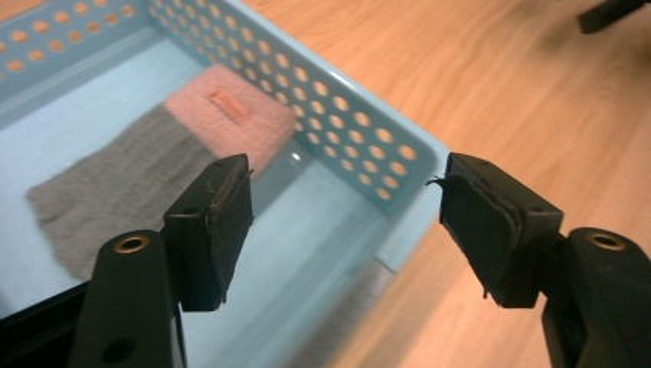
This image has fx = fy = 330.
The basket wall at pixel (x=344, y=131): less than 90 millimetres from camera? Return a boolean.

false

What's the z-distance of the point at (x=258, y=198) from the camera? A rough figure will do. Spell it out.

two hundred twenty-eight millimetres

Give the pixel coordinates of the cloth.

(x=114, y=190)

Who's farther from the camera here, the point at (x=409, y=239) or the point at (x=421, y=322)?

the point at (x=421, y=322)

